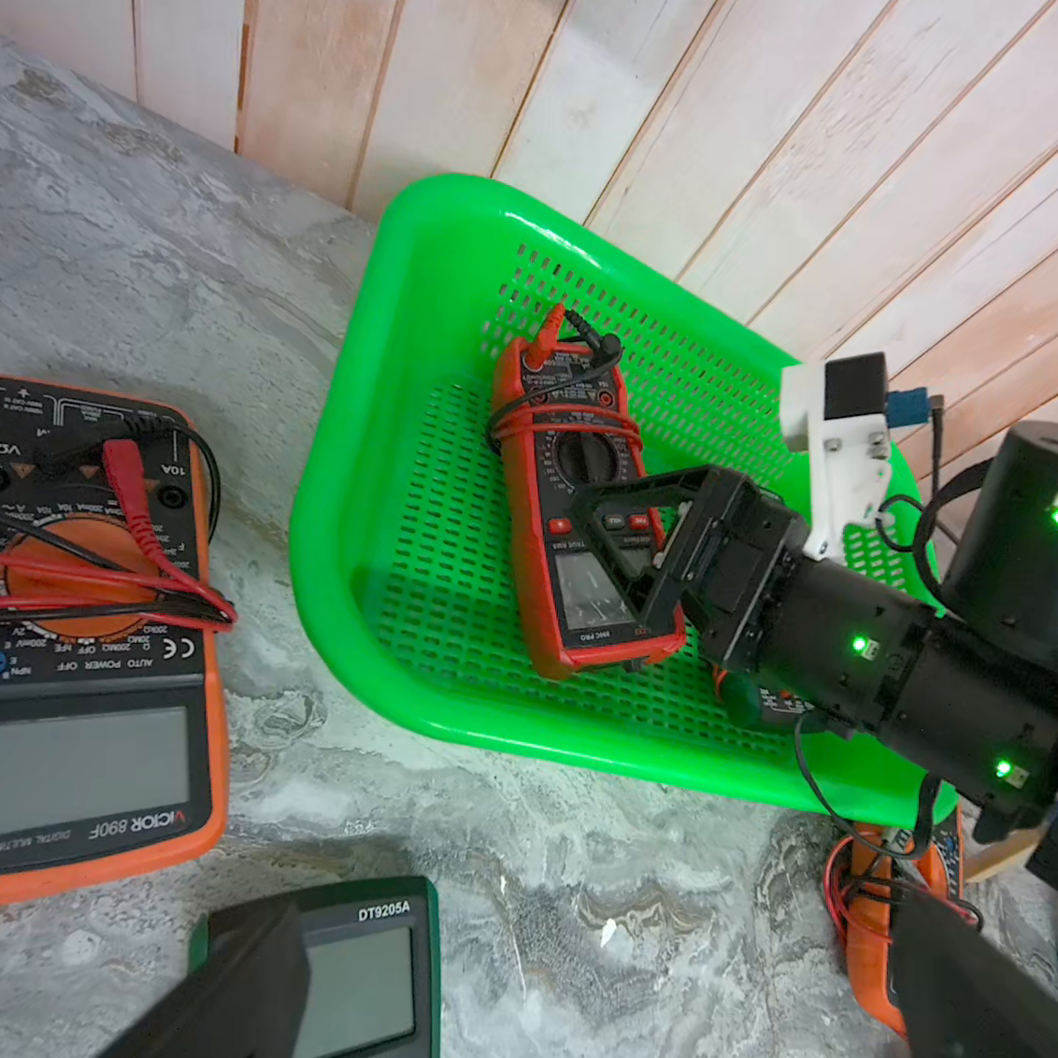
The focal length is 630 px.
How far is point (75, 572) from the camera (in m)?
0.206
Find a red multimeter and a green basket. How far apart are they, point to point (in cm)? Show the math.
Red multimeter: pixel (568, 434), depth ≈ 32.9 cm
Green basket: pixel (400, 520), depth ≈ 32.6 cm
Offset across the image ≈ 9.7 cm
Depth offset = 32.9 − 32.6 = 0.3 cm
Total distance = √(offset across the image² + depth offset²) = √(9.7² + 0.3²) = 9.7 cm
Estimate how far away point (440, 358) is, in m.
0.369
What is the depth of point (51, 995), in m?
0.210
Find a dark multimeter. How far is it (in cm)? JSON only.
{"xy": [368, 1030], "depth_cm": 23.1}
